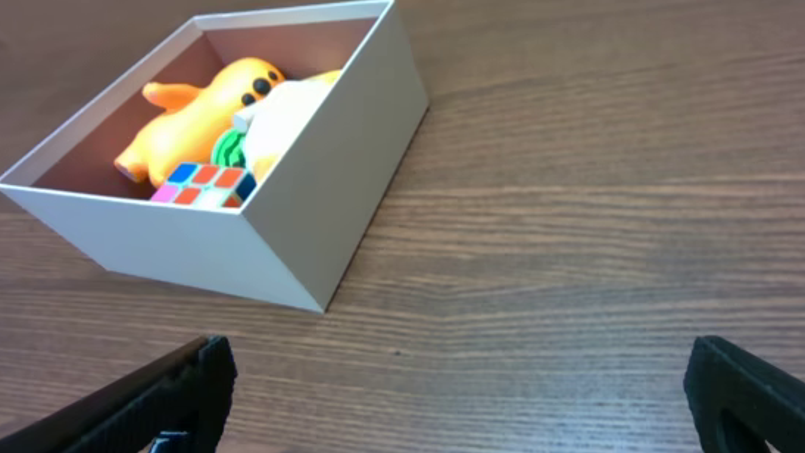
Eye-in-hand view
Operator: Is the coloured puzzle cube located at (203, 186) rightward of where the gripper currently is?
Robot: no
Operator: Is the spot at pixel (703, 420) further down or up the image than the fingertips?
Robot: down
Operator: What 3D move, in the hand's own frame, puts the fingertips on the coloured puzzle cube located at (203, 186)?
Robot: left: 15.1 cm; down: 4.6 cm; forward: 18.8 cm
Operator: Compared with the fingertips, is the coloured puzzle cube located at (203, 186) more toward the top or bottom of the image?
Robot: top
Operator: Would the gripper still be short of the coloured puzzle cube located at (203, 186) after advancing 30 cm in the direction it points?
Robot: no
